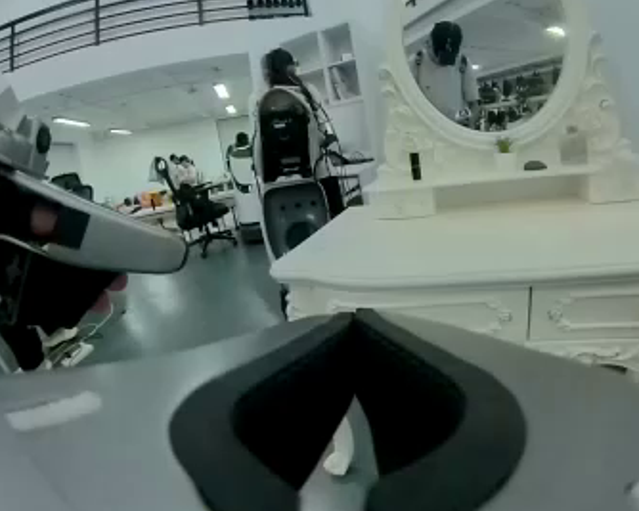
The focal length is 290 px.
Which of point (463, 119) and point (574, 213) is the camera farther from?
A. point (463, 119)
B. point (574, 213)
Answer:
A.
Which of point (232, 207) and point (351, 102) is the camera farther from?
A. point (232, 207)
B. point (351, 102)
Answer:
A.
Which of point (102, 31) and point (611, 134) is the camera farther from?
A. point (611, 134)
B. point (102, 31)
Answer:
B.
What is the distance between the camera and point (586, 69)?
A. 43.8 cm
B. 10.5 cm
C. 21.5 cm
D. 89.3 cm
Answer:
A.
How long would a straight line from point (232, 207) to point (102, 31) be?
A. 147.0 cm
B. 305.2 cm
C. 102.0 cm
D. 211.8 cm
Answer:
B.
